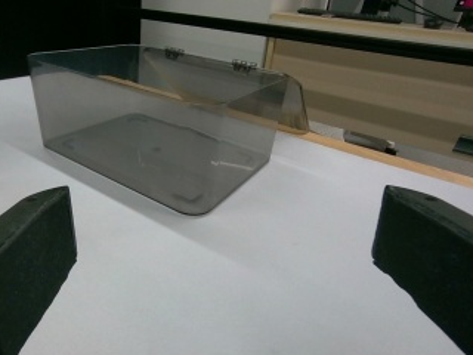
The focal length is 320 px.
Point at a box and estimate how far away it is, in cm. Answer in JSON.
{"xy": [163, 116], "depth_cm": 24.4}
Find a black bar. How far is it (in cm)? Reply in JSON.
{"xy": [419, 51], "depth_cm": 90.8}
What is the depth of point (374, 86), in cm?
128.3
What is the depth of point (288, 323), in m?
0.191
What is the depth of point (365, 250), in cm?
25.5
